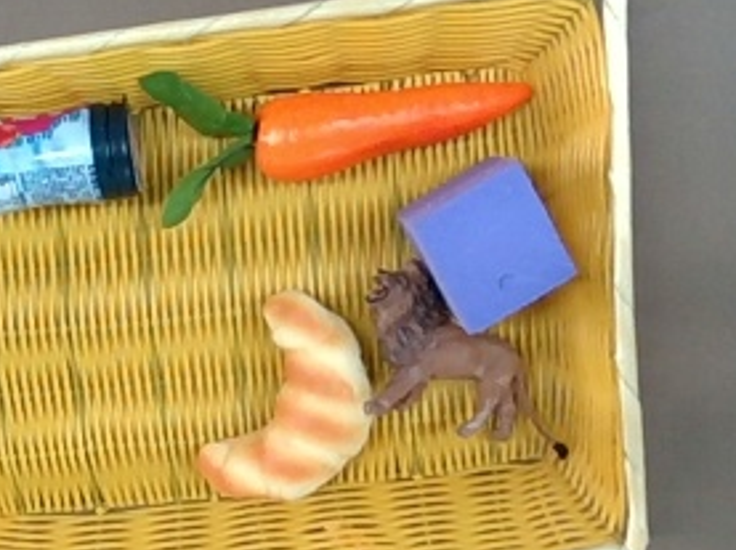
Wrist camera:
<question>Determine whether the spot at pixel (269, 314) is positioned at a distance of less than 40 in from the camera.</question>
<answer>yes</answer>
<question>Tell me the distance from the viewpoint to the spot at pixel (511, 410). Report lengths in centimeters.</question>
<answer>It's roughly 54.6 cm from the lens.</answer>
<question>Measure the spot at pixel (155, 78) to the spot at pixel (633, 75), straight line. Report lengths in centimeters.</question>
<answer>approx 24.5 cm</answer>
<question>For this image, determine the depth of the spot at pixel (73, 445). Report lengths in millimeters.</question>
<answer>Roughly 553 mm.</answer>
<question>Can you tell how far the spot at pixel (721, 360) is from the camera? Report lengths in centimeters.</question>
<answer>It's roughly 57.6 cm from the lens.</answer>
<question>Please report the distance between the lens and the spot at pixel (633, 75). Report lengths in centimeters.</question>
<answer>It's 54.4 cm away.</answer>
